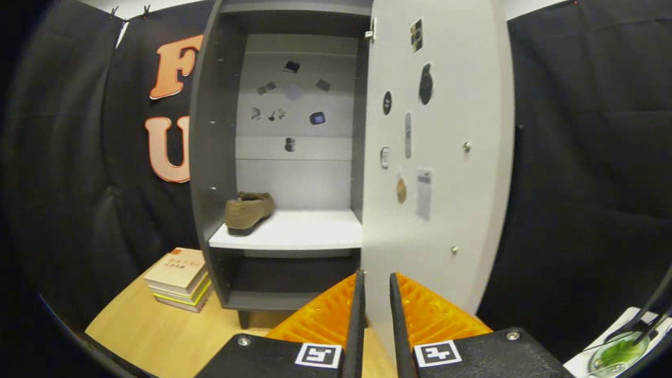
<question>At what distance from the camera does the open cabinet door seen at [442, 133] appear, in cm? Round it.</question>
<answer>22 cm or so.</answer>
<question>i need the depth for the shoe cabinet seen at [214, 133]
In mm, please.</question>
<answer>Looks like 518 mm.</answer>
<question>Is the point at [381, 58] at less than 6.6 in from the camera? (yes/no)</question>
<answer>No.</answer>
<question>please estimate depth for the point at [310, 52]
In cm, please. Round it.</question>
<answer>68 cm, roughly.</answer>
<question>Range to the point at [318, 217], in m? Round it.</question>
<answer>Roughly 0.67 m from the viewpoint.</answer>
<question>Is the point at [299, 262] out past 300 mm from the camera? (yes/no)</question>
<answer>Yes.</answer>
